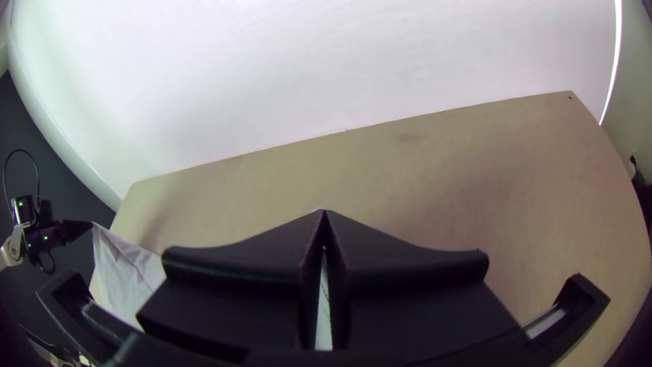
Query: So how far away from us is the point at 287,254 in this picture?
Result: About 5.1cm.
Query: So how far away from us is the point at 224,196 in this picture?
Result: About 36.0cm.
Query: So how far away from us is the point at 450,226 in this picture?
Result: About 19.1cm.
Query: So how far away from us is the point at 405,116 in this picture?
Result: About 33.5cm.
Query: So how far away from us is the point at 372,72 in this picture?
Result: About 29.9cm.
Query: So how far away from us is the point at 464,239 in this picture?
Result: About 17.5cm.
